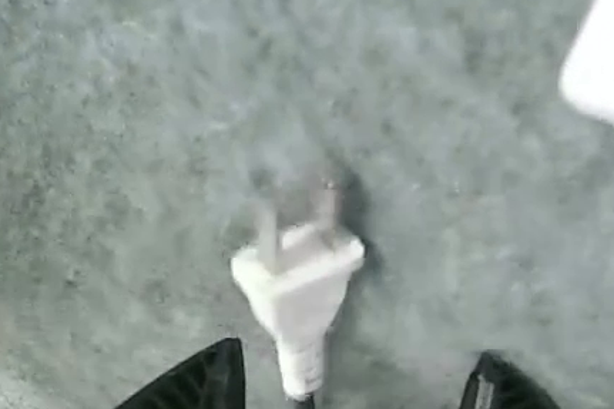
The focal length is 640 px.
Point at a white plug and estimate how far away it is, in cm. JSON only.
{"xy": [292, 275], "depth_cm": 12.8}
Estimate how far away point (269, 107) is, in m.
0.127
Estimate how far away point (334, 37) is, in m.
0.114
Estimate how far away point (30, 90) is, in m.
0.161
